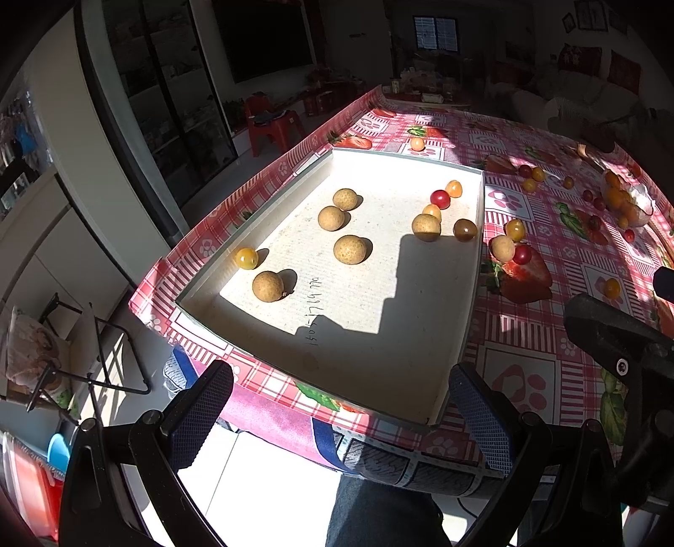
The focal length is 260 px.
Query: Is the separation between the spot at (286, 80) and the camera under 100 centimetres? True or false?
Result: False
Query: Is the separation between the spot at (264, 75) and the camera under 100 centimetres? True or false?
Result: False
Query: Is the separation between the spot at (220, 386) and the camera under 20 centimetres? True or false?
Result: True
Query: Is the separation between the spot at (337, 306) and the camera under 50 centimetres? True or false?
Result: True
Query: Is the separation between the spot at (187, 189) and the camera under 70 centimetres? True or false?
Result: False
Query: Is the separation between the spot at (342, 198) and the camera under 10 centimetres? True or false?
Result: False
